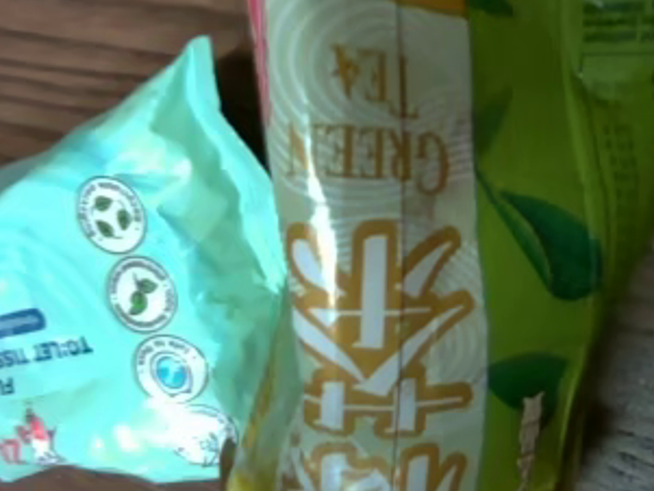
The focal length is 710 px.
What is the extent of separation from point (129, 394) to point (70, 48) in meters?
0.074

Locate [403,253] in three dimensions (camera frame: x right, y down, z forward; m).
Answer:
(0.008, 0.001, 0.070)

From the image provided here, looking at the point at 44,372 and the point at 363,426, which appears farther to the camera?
the point at 44,372

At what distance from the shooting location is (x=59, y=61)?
15.7 centimetres

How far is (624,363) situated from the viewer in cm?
11.5

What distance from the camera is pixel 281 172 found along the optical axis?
7.0 cm

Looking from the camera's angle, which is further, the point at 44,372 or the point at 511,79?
the point at 44,372

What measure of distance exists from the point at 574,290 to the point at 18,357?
12.1cm

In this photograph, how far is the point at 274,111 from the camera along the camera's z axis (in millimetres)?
69

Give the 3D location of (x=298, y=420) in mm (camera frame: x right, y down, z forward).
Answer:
(-3, 20, 80)

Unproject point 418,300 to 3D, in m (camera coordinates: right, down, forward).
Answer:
(0.009, 0.006, 0.071)

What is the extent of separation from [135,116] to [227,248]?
0.091ft

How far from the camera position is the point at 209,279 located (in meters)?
0.128

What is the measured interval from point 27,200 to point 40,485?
0.114 meters

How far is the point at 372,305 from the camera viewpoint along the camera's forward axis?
7.1 centimetres

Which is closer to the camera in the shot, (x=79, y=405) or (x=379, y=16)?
(x=379, y=16)

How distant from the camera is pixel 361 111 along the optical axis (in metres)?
0.068

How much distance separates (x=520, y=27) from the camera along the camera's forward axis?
76mm

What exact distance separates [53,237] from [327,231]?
85mm

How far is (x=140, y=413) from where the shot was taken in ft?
0.453

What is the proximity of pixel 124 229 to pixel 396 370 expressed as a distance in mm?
74
